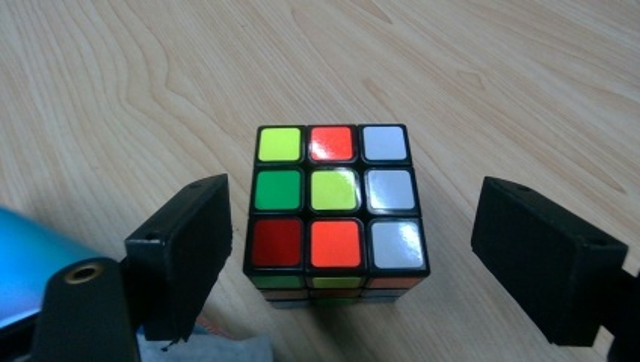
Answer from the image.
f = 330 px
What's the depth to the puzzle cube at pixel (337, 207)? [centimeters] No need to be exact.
10 cm
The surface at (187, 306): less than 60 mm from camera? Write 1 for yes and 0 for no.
0
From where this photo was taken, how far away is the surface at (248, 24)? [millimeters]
241 mm
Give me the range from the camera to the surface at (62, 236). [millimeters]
155 mm
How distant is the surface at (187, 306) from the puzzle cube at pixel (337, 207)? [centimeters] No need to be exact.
5 cm
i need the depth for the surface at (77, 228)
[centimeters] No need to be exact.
16 cm
